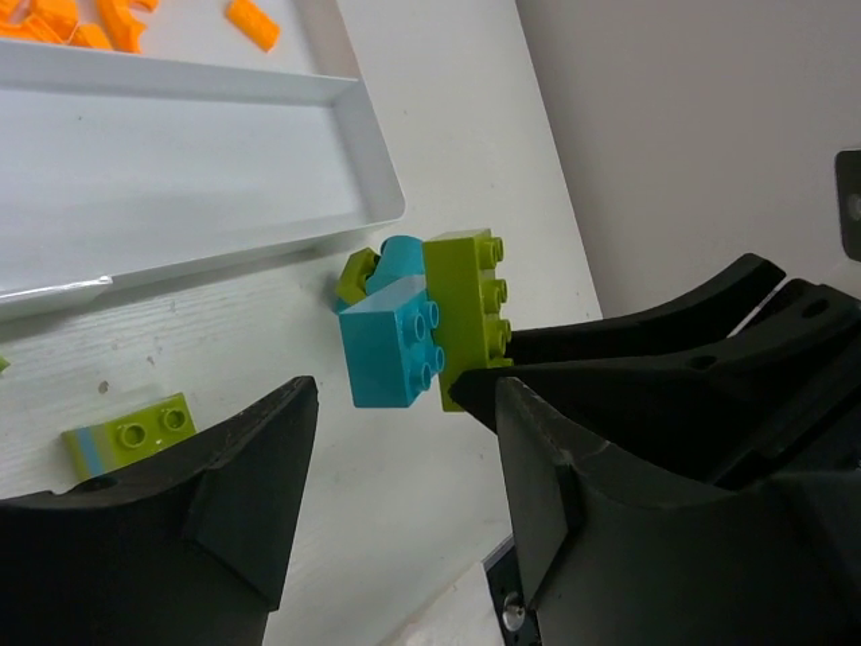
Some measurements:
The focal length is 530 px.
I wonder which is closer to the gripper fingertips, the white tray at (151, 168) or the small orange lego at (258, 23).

The white tray.

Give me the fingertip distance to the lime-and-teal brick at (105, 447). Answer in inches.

5.1 inches.

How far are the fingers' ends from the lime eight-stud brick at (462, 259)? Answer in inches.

2.1 inches.

